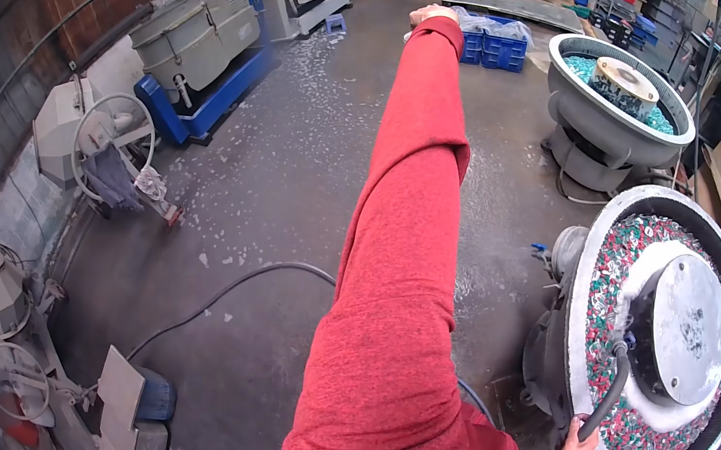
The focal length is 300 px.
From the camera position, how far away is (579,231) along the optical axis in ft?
2.853

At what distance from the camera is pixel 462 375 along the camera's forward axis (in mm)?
1248

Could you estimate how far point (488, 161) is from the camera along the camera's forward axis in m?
1.832

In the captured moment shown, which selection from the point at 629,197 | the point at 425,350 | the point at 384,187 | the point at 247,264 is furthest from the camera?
the point at 247,264

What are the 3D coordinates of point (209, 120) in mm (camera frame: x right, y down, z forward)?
(-1490, -991, 2491)

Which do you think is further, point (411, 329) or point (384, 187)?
point (384, 187)

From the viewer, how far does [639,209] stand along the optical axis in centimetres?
62.5

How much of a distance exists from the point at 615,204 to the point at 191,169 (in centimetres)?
288.1

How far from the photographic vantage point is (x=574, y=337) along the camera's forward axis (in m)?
0.490

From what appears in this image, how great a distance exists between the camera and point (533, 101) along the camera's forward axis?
2167 mm

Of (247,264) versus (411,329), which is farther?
(247,264)

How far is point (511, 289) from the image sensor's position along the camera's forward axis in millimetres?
1406

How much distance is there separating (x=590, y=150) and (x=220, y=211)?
98.00 inches

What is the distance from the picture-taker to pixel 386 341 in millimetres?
129

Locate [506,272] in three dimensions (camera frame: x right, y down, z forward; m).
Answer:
(0.783, 0.260, 1.456)

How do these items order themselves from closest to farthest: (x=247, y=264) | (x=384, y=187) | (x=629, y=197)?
(x=384, y=187), (x=629, y=197), (x=247, y=264)

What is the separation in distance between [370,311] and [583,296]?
2.125 feet

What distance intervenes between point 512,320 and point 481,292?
0.228 meters

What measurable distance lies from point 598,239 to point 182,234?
7.635ft

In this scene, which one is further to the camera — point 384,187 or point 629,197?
point 629,197

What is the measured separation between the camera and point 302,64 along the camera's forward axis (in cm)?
298.6

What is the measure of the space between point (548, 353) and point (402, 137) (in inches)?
29.86

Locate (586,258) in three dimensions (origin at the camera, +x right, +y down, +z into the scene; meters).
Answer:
(0.539, 0.086, 0.562)
